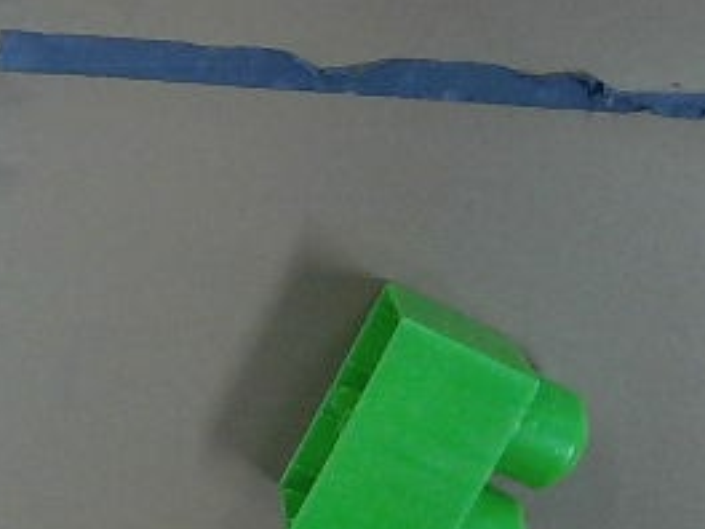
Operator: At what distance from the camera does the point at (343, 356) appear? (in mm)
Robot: 324
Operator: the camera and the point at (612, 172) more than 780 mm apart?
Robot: No.
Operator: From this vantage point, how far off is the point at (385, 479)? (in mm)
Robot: 298
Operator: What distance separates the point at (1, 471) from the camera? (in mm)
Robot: 325
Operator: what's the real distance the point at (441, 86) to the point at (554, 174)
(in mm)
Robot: 37
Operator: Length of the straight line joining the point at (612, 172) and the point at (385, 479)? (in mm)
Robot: 96
